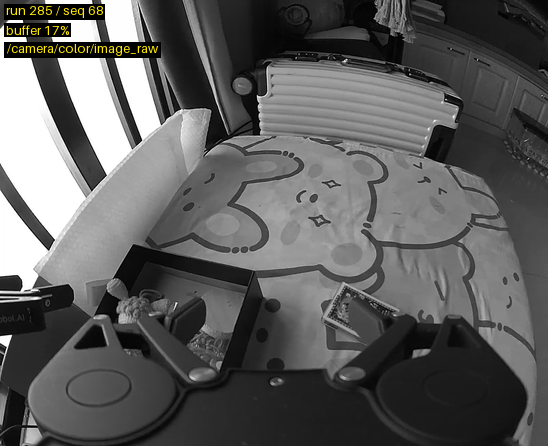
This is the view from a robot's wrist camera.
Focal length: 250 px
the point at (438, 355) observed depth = 5.8 cm.
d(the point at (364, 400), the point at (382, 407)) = 0.5 cm.
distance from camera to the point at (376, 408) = 4.5 cm.
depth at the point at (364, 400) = 4.8 cm.
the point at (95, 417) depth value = 3.4 cm.
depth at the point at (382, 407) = 4.4 cm.
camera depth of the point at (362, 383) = 5.4 cm.
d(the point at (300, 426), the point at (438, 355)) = 4.5 cm.
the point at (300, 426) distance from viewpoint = 4.2 cm.
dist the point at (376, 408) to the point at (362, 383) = 0.9 cm.
